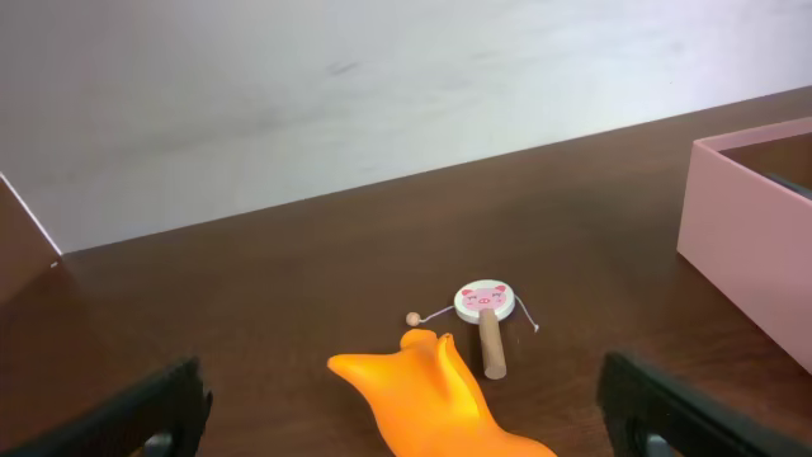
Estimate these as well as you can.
Prompt: Distance and direction, both horizontal and vertical, from the gripper's aim to the orange toy?
A) 0 centimetres right, then 10 centimetres up
B) 0 centimetres right, then 10 centimetres down
Response: B) 0 centimetres right, then 10 centimetres down

Prompt: In gripper-forward terms, how far away is the orange toy from the tips?
A) 19 centimetres
B) 10 centimetres
Response: B) 10 centimetres

